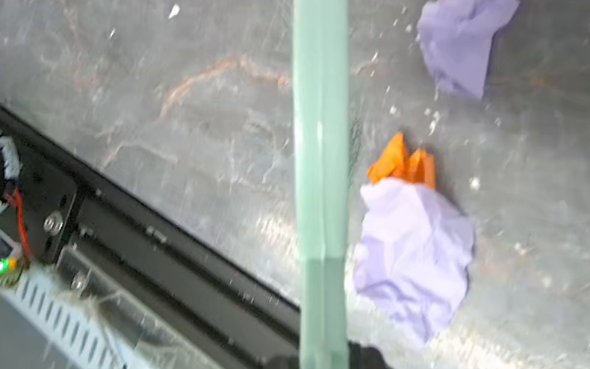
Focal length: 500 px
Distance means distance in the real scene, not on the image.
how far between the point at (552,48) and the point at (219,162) ~22.9 centimetres.
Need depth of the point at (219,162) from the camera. ~36.7 centimetres.
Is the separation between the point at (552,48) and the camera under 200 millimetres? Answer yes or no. No.
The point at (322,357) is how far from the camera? ~8.5 centimetres.
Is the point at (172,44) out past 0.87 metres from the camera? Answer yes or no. No.
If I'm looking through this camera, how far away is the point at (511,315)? ~28.3 centimetres.
